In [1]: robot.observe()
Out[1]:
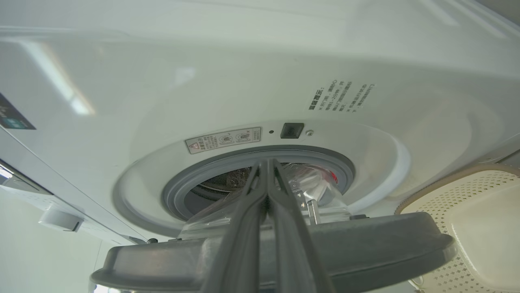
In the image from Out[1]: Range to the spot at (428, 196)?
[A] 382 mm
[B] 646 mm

A

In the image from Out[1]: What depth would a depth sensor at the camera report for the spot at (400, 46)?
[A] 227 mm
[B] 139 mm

B

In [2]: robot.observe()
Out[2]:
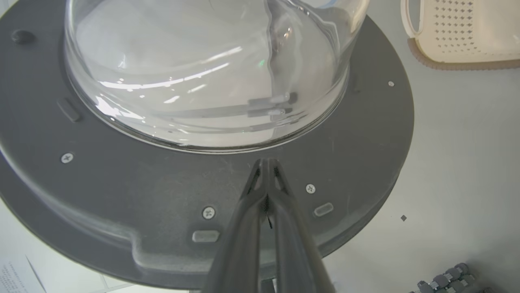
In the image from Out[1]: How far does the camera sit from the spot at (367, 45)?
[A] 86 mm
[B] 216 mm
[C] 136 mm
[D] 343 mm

C

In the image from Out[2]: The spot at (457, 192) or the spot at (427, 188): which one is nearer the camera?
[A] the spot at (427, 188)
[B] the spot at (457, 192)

B

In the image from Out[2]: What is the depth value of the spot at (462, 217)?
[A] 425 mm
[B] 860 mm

A

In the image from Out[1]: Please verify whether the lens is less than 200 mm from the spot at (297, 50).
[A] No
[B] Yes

B

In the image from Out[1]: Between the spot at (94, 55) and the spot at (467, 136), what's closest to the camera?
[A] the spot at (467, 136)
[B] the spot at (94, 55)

B

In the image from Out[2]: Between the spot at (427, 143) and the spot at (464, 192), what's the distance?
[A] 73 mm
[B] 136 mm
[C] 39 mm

B

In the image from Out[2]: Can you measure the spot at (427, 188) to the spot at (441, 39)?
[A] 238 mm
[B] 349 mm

B

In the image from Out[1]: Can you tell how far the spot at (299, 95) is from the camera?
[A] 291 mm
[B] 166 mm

B

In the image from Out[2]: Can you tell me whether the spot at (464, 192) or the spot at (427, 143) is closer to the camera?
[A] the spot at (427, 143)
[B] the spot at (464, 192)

B

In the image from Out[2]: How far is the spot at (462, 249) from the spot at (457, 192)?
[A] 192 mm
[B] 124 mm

B

